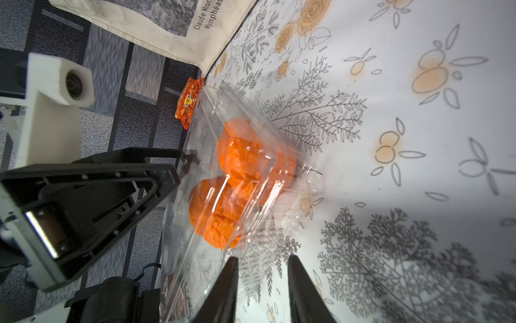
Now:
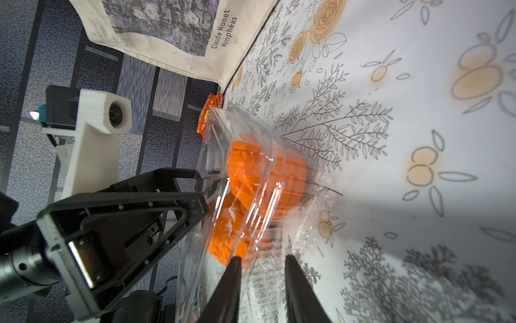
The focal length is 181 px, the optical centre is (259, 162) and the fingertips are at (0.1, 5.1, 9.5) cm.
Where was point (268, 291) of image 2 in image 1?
[253, 272]
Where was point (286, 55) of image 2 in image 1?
[272, 43]
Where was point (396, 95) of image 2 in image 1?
[370, 88]
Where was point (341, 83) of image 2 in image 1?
[324, 74]
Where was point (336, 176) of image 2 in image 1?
[317, 158]
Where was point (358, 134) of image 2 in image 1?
[338, 121]
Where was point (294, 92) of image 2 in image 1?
[280, 81]
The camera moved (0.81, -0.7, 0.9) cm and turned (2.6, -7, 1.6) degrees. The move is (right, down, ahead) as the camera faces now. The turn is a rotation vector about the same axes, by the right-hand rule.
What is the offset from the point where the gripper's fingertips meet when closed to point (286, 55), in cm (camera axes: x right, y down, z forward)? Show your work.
Same point in image 1: (272, 43)
Lens distortion: small
Corrected for the turn = (272, 43) rotated by (-2.6, 7, -1.6) degrees = (291, 52)
Parallax in x = 291 - 286 = 5 px, too small to triangulate
Depth by eye ≈ 21.0 cm
Right of the camera ≈ 3.0 cm
Down from the camera ≈ -11.7 cm
Offset = (right, down, depth) - fingertips = (3.0, -11.7, 21.0) - (0.1, 5.1, 9.5) = (2.9, -16.8, 11.5) cm
Is that point where the fingertips would close? no
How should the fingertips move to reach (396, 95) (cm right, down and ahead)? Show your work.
Same point in image 1: (370, 88)
Lens distortion: small
Corrected for the turn = (370, 88) rotated by (-2.6, 7, -1.6) degrees = (398, 88)
Parallax in y = 88 - 95 = -7 px, too small to triangulate
Depth by eye ≈ 9.3 cm
Right of the camera ≈ 7.0 cm
Down from the camera ≈ -3.2 cm
Offset = (right, down, depth) - fingertips = (7.0, -3.2, 9.3) - (0.1, 5.1, 9.5) = (6.9, -8.3, -0.2) cm
Is that point where the fingertips would close? no
